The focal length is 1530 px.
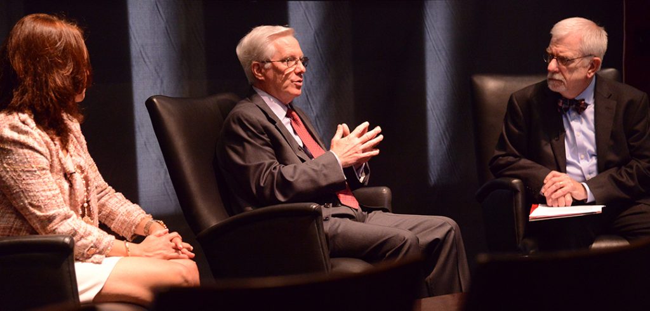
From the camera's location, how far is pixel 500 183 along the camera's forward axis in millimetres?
6383

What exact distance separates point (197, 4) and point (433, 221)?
2.17 m

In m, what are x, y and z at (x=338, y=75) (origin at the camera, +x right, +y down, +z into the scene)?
(0.07, -0.46, 8.73)

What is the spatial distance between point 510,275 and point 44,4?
5.03 m

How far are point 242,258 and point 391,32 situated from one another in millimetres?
3781

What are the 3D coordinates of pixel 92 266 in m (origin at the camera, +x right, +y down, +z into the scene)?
(-0.67, 0.32, 4.44)

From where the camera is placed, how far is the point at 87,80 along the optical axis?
4.81m

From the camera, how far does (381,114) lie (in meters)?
8.98

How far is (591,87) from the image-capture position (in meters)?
6.90

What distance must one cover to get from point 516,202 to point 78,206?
213 cm

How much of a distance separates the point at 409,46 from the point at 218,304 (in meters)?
7.06

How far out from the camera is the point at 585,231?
626 cm

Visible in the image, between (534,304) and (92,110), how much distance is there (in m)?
5.12

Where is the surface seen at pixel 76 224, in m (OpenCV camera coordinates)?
(-0.73, 0.20, 4.49)

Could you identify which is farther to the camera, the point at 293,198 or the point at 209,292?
the point at 293,198

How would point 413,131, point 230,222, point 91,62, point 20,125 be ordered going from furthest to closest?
point 413,131 > point 91,62 > point 230,222 > point 20,125

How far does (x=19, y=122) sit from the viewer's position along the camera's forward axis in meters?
4.38

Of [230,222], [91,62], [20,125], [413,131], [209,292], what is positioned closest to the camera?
[209,292]

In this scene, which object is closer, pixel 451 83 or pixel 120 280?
pixel 120 280

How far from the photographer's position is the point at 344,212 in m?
6.04

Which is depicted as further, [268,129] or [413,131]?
[413,131]

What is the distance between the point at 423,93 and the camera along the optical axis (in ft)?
30.3

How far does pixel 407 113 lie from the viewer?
30.0ft
